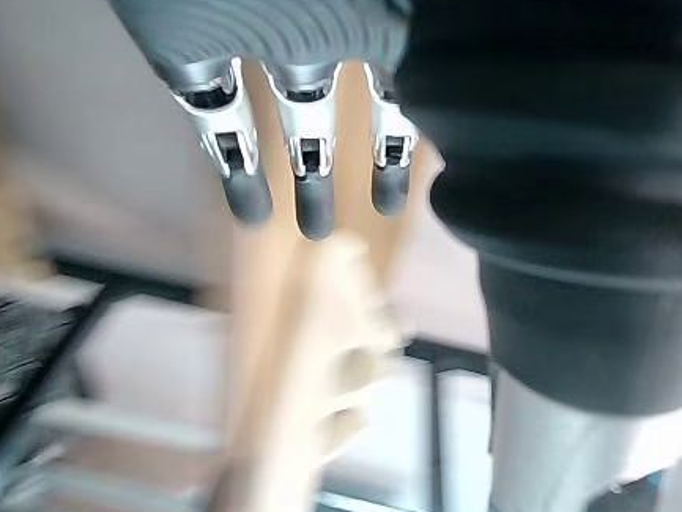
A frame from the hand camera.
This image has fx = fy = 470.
How far is the spot at pixel (x=570, y=11) located from the spot at pixel (x=503, y=492) (millimetres)? No need to be exact.
It's about 63 mm.
How far is the spot at pixel (x=210, y=70) located from the spot at pixel (x=470, y=137) (millimetres)? No need to be exact.
Best guess: 63 mm.
Give me the depth of the spot at pixel (x=570, y=11). (in millimetres) No need to be exact.
Its depth is about 45 mm.
Would you say the spot at pixel (x=607, y=66) sits under 110 mm away from the camera? Yes or no?
yes
nearer the camera? the spot at pixel (x=210, y=70) or the spot at pixel (x=503, y=492)
The spot at pixel (x=503, y=492) is nearer the lens.
